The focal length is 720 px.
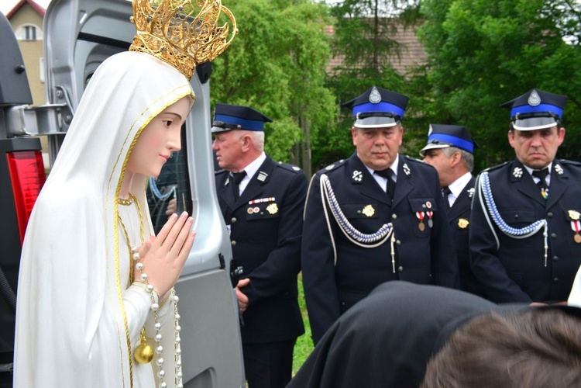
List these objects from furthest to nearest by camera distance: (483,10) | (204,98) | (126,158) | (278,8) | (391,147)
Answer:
(278,8) > (483,10) > (391,147) > (204,98) > (126,158)

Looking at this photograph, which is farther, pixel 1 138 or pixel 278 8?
pixel 278 8

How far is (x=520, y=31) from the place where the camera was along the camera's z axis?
1195 centimetres

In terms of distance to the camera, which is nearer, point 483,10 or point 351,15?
point 483,10

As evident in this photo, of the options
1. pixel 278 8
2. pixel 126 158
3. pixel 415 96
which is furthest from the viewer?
pixel 415 96

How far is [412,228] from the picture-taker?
4328 mm

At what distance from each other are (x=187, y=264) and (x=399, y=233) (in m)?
1.74

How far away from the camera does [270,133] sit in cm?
1803

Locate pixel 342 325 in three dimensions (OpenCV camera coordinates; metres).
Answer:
(0.09, 0.23, 1.27)

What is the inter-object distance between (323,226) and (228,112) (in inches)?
46.9

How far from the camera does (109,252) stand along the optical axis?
219cm

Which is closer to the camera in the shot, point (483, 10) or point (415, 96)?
point (483, 10)

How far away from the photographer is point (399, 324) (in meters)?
1.20

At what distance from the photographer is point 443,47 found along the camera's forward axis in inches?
579

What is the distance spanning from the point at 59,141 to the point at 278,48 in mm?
16797

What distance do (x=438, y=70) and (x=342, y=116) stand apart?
1087cm

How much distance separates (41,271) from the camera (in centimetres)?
207

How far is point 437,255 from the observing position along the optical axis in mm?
4473

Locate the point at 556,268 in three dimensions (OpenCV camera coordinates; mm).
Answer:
(1629, 458, 4430)

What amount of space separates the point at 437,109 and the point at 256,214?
1370 cm

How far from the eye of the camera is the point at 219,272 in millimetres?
3086

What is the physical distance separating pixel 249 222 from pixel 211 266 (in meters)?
1.60

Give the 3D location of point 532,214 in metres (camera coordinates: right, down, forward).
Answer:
(1.53, 0.13, 4.57)
